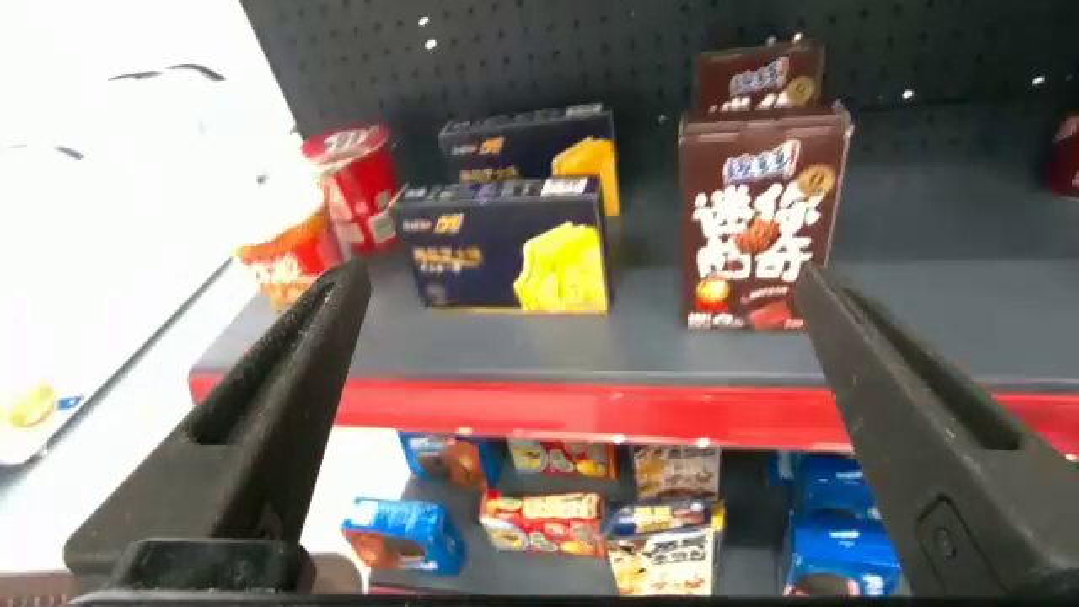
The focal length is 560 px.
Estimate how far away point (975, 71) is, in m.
0.486
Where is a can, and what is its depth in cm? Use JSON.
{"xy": [346, 152], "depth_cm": 51.0}
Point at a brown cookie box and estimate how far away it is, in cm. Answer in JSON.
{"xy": [762, 161], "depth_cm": 31.0}
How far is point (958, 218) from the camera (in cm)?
45.8
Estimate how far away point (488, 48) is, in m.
0.534
